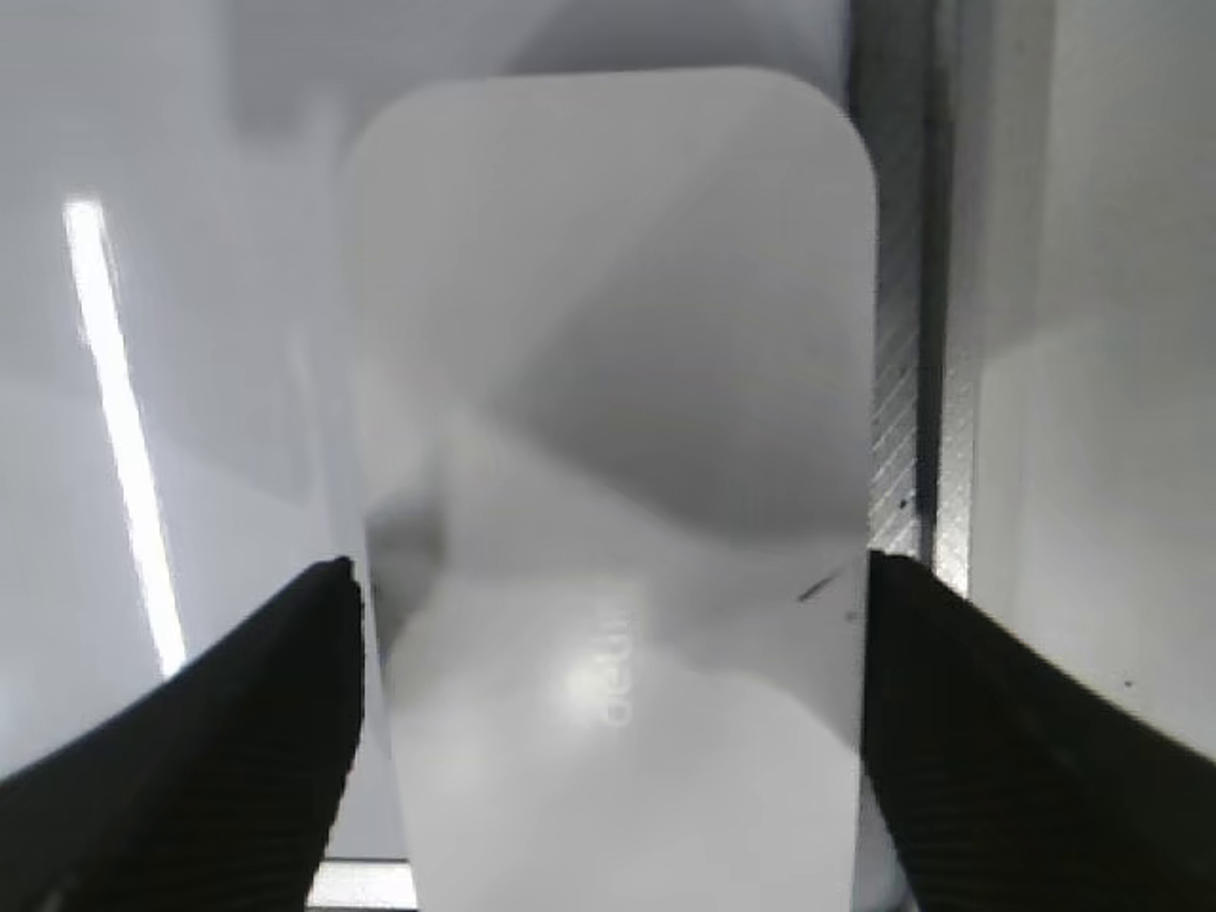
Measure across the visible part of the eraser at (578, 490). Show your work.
Real size ≈ 5.8 cm
Edge pixels: (367, 492), (869, 489)
Apparent size = √((869 − 367)² + (492 − 489)²) = 502 px
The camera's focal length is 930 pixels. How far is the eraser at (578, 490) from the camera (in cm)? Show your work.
Distance from the camera = focal length × real size ÷ apparent size = 930 × 5.8 ÷ 502 = 10.7 cm
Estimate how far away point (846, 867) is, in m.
0.123
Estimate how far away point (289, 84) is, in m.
0.128
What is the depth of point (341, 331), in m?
0.137
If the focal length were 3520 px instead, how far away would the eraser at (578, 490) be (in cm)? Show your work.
Distance from the camera = focal length × real size ÷ apparent size = 3520 × 5.8 ÷ 502 = 40.7 cm
